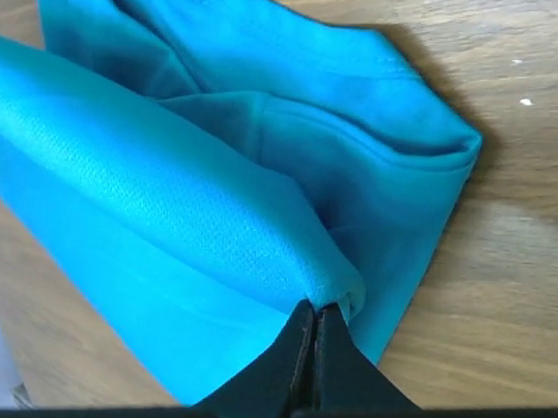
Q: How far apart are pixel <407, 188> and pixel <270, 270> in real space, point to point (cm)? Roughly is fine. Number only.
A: 5
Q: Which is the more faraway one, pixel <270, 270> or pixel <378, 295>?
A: pixel <378, 295>
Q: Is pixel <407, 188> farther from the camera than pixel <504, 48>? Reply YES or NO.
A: YES
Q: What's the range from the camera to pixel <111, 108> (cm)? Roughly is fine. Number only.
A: 19
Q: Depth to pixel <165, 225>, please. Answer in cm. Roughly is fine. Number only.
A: 16
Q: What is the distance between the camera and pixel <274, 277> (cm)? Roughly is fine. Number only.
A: 15
